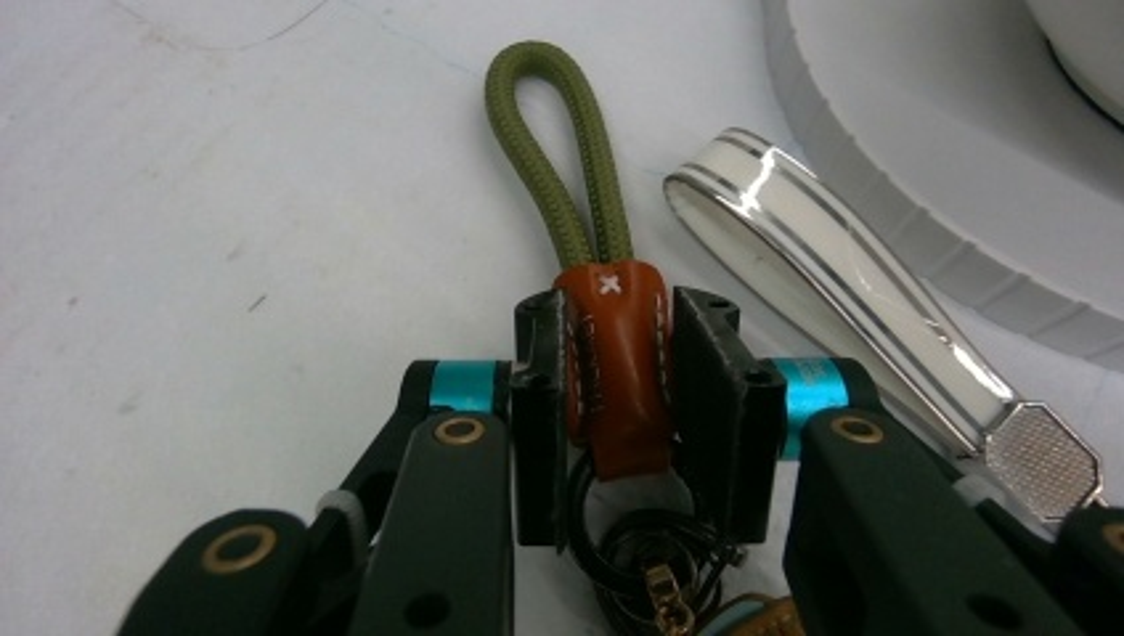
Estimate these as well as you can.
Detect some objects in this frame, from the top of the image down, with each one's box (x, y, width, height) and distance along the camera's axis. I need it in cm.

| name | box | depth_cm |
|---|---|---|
| white round base | [766, 0, 358, 371] | 11.4 |
| white silver metal clip | [665, 130, 438, 395] | 10.4 |

